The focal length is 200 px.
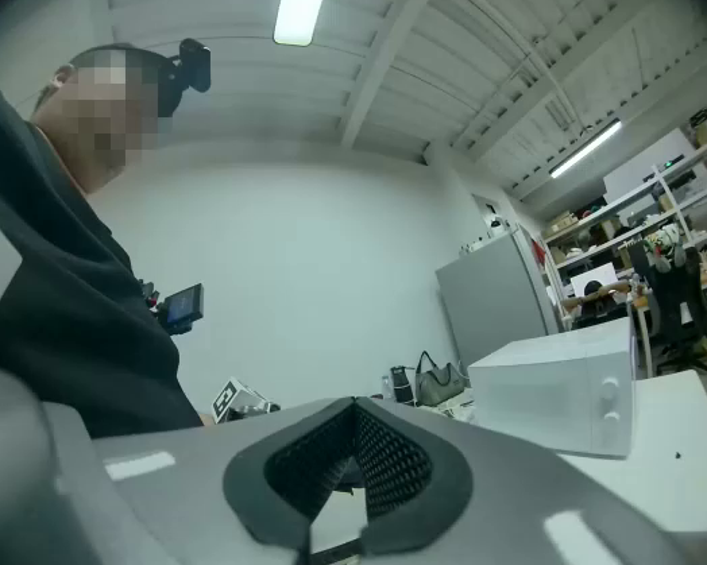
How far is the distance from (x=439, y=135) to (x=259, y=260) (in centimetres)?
195.2

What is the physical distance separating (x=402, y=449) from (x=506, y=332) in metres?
1.042

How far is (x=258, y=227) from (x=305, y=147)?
2.644ft

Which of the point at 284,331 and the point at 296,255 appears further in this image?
the point at 296,255

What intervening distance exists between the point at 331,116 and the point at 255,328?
1592mm

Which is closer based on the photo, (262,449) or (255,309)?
(262,449)

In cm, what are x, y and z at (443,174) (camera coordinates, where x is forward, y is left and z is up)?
(169.3, -80.3, 99.7)

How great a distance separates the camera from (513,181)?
247.4 cm

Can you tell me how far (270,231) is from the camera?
106.7 centimetres

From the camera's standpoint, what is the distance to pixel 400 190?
1.527m

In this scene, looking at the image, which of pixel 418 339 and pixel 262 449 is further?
pixel 418 339

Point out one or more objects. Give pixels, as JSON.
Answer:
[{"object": "microwave", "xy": [566, 378]}]

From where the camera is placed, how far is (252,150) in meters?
1.257

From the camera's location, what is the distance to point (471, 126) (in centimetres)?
158.5

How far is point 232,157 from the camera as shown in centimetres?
118.7

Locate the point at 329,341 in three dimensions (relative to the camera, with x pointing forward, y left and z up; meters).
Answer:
(0.951, 0.114, -0.282)

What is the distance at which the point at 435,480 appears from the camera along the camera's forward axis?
4.7 centimetres

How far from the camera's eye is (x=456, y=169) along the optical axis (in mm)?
1612
